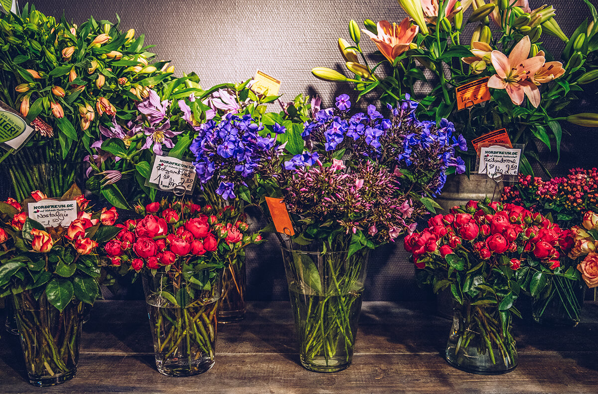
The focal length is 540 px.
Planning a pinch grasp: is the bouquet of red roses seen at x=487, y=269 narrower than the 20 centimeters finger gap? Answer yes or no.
No.
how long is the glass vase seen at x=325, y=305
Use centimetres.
27
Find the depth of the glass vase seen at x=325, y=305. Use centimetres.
123
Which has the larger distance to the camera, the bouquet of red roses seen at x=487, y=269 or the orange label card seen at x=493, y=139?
orange label card
